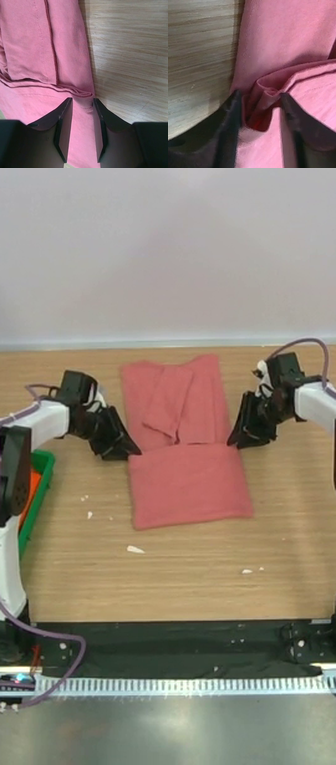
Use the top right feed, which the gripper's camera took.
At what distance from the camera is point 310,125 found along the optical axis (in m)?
0.091

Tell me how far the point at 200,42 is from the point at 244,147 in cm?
9.5

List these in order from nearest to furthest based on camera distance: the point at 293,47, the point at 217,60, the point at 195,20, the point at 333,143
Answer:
the point at 333,143 → the point at 195,20 → the point at 217,60 → the point at 293,47

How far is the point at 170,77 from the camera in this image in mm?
114

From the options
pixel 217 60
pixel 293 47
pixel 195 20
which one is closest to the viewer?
pixel 195 20

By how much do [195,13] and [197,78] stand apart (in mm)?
37

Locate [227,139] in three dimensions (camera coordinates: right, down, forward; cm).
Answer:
(-0.8, 1.9, 8.7)

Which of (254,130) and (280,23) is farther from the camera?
(254,130)

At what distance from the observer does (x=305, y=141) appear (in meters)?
0.073

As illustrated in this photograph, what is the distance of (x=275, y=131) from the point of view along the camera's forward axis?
0.648 feet

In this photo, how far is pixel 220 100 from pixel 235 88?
1.3cm

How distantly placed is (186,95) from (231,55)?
3.1cm

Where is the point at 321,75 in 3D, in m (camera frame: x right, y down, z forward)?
(0.052, -0.007, 0.179)

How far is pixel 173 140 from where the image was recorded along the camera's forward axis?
0.255 feet

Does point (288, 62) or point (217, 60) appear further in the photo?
point (288, 62)

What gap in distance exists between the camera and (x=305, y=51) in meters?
0.164

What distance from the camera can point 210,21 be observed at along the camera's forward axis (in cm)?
10.7

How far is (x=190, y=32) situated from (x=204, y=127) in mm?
41

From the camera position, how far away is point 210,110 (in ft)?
0.494

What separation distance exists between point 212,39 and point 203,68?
17 millimetres

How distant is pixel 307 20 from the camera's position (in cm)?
14.3

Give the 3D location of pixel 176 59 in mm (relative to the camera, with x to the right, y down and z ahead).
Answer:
(-33, -11, 109)

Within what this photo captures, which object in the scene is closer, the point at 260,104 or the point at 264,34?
the point at 264,34
